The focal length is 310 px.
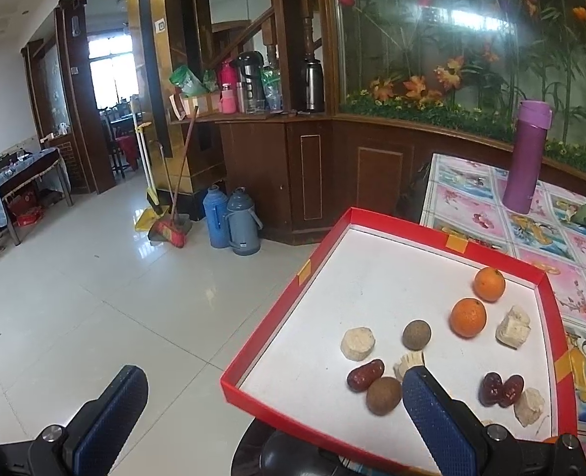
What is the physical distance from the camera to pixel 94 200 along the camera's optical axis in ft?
9.498

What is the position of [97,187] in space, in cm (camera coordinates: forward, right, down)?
(302.5, -226.8, -67.4)

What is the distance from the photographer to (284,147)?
150.7 centimetres

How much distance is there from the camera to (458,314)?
224 millimetres

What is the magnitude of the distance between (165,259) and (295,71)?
1.346 meters

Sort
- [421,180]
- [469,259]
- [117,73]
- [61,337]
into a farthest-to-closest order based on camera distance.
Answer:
[117,73], [61,337], [421,180], [469,259]

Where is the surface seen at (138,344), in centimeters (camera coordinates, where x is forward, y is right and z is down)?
(120.1, -70.7, 46.9)

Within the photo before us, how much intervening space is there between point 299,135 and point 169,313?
3.602 feet

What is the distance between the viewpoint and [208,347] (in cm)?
119.3

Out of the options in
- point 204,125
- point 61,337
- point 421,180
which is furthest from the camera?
point 204,125

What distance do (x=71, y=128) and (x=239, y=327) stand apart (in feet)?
10.494

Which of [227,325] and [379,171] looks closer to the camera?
[227,325]

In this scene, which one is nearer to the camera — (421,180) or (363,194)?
(421,180)

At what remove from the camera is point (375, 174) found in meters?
1.517

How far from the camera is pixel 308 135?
4.932 feet

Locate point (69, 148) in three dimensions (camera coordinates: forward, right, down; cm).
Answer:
(285.7, -263.9, -119.2)

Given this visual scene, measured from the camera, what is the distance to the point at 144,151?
2006mm

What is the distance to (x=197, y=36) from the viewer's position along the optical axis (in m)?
1.730

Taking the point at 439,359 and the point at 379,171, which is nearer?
the point at 439,359

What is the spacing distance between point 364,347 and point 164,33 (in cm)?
212.0

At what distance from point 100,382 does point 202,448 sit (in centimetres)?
57.3

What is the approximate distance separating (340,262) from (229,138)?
1505mm

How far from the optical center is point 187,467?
2.415ft
